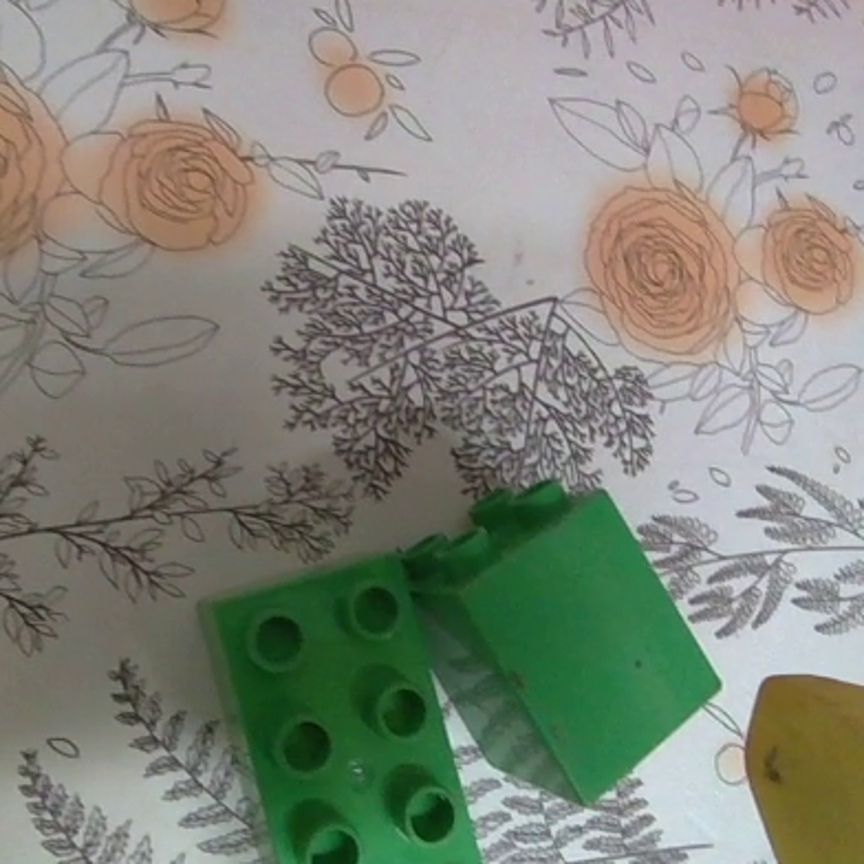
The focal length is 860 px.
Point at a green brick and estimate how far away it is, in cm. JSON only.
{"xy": [320, 660], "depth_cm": 13.1}
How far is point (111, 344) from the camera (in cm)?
15.2
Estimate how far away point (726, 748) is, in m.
0.171
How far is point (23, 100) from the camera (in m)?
0.156
